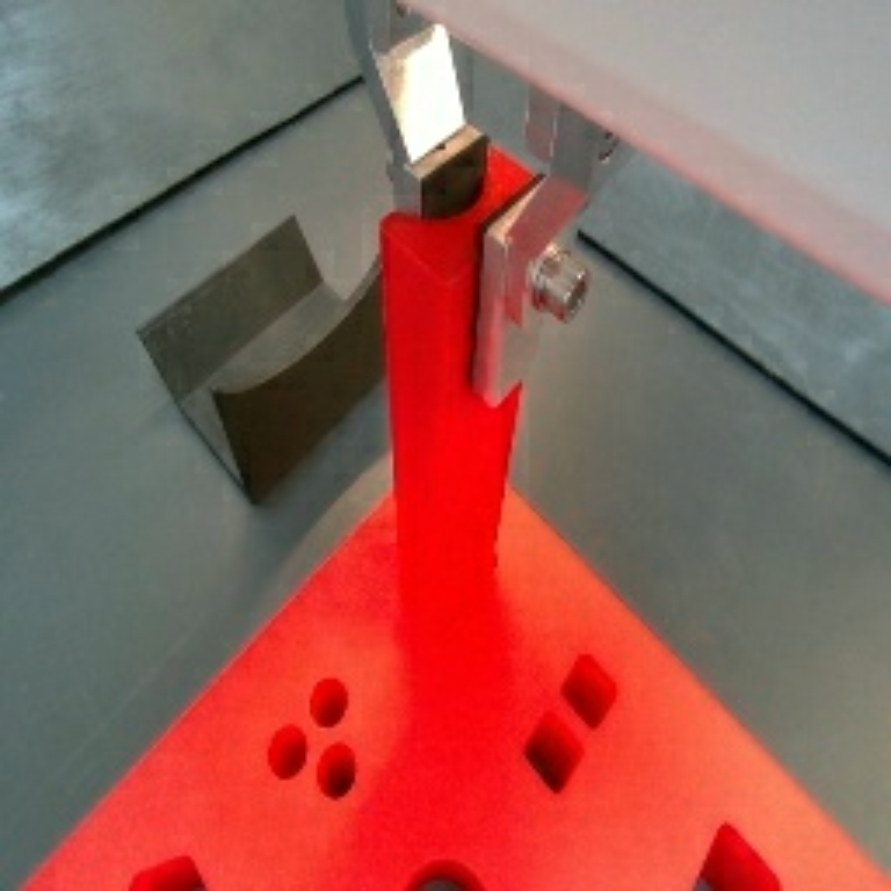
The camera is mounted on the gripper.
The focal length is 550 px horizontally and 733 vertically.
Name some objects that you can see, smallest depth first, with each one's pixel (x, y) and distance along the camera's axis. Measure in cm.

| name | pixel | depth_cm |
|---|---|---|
| red board with holes | [454, 697] | 22.0 |
| dark gray curved bracket | [262, 356] | 35.6 |

